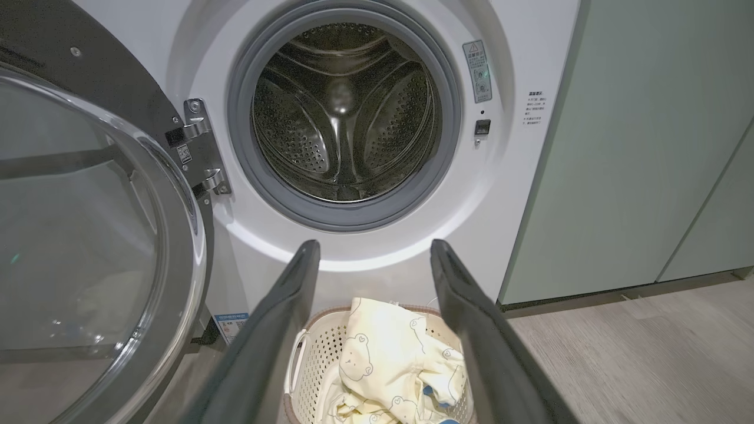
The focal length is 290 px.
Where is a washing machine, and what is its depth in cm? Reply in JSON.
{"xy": [252, 99], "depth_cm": 38.8}
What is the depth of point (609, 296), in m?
0.770
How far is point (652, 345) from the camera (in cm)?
63.6
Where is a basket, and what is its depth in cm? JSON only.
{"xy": [318, 346], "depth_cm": 55.9}
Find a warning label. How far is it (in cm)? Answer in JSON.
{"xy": [472, 47], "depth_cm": 37.2}
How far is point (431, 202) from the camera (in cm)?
50.0
